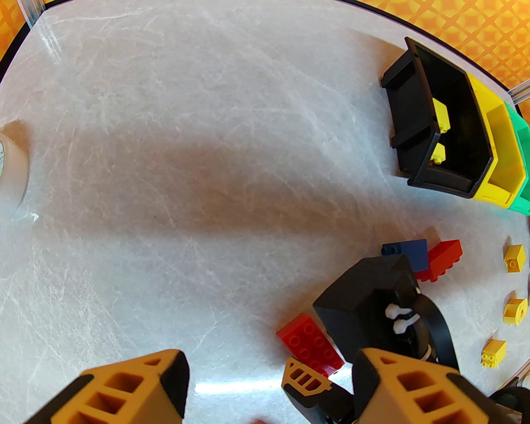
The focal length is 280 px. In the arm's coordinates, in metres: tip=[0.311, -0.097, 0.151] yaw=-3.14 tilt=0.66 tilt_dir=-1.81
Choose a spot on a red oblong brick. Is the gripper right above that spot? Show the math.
Red oblong brick: pixel (308, 345)
Going straight down, the gripper lands at: (218, 303)
Error right in the picture ≈ 0.074 m
Error up in the picture ≈ -0.036 m
Picture right, in the arm's axes = (cos(yaw), sin(yaw)) = (cos(-3.14), sin(-3.14)) = (-1.000, -0.002)
Picture up, in the arm's axes = (-sin(yaw), cos(yaw)) = (0.002, -1.000)
Move = error right × picture right + error up × picture up = 0.074 × (-1.000, -0.002) + (-0.036) × (0.002, -1.000) = (-0.074, 0.036) m
Goal = tip + move = (0.311, -0.097) + (-0.074, 0.036) = (0.237, -0.061) m
Length of the move = √((-0.074)² + 0.036²) = 0.082 m
Lined up (within 0.02 m)? 0.082 ≥ 0.02, so no
